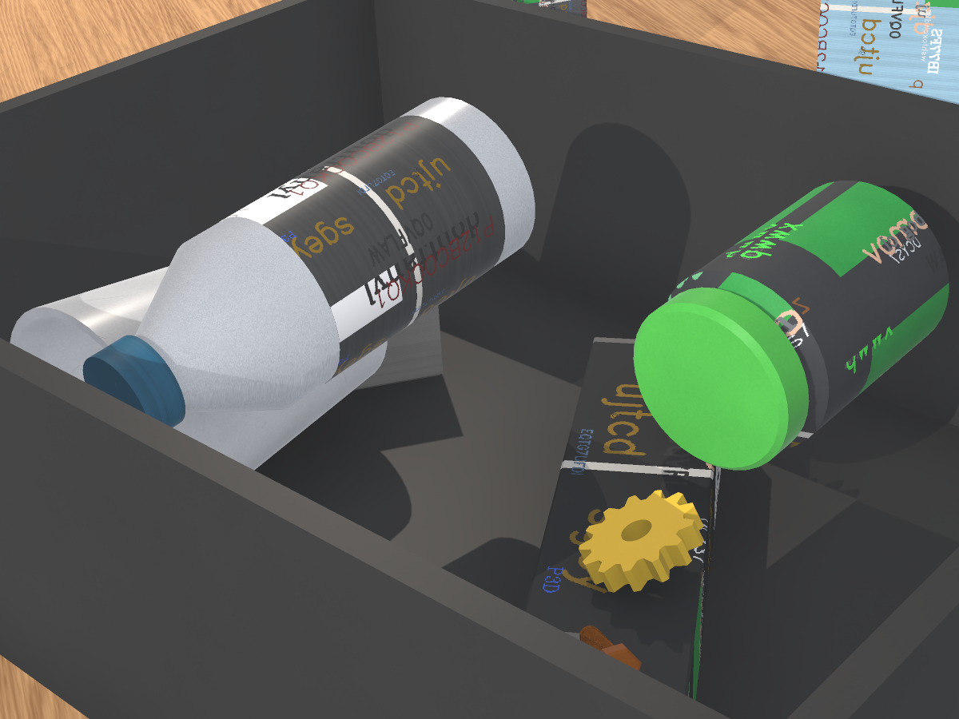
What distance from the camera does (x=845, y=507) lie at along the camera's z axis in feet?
1.805

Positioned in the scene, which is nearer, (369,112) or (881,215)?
(881,215)

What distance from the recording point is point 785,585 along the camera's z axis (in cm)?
51.6

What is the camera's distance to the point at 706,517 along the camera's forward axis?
49.0 cm

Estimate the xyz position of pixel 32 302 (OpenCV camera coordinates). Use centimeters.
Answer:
(-16.9, -2.2, 61.7)

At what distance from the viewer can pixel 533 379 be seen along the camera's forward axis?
24.85 inches

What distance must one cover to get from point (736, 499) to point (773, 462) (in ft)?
0.088

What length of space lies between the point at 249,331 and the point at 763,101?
0.223 m

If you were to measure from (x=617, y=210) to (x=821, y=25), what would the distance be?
0.106 m

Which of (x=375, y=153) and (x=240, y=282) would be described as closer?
(x=240, y=282)

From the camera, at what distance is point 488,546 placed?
21.30 inches

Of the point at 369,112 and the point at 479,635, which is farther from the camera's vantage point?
the point at 369,112

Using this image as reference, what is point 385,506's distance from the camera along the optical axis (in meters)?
0.563

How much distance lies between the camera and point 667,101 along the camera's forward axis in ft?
2.025

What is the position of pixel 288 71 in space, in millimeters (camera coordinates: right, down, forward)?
(-80, -120, 679)

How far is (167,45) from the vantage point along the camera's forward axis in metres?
0.634

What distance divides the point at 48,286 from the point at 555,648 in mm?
360
